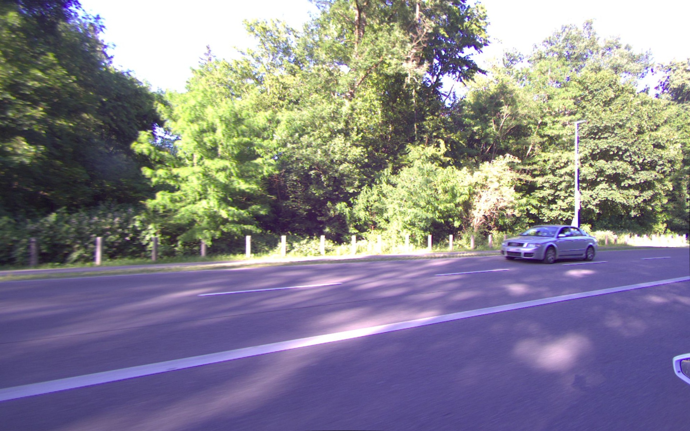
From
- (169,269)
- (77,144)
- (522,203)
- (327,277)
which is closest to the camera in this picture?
(327,277)

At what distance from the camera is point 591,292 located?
731 centimetres

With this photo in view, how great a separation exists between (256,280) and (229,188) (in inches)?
279

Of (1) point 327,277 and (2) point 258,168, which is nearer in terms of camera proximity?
(1) point 327,277

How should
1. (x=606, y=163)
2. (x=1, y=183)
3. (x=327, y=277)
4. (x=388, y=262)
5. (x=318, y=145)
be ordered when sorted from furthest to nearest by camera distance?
1. (x=606, y=163)
2. (x=318, y=145)
3. (x=1, y=183)
4. (x=388, y=262)
5. (x=327, y=277)

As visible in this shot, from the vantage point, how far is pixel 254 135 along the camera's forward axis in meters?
20.6

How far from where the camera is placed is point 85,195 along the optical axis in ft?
45.4

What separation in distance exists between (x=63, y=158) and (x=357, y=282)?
53.1 feet

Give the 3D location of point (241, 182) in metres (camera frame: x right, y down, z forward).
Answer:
(-4.51, -1.46, 14.99)

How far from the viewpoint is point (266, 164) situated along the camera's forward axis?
1521cm

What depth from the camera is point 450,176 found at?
22.4 metres

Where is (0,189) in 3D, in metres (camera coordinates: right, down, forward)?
(-11.94, -0.94, 12.18)

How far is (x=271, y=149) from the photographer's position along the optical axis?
69.9 ft

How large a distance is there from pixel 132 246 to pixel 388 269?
9.69 meters

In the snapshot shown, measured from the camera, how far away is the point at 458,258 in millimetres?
12766

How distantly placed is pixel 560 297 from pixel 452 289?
6.39 ft

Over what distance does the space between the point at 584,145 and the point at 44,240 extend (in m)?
30.9

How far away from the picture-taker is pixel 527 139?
27.2 metres

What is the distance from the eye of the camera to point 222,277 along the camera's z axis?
8.10 m

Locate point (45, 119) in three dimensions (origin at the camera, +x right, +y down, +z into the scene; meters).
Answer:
(-10.46, -3.30, 12.25)

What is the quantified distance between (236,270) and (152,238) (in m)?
5.52

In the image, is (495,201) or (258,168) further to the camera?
(495,201)

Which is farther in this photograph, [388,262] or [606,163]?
[606,163]
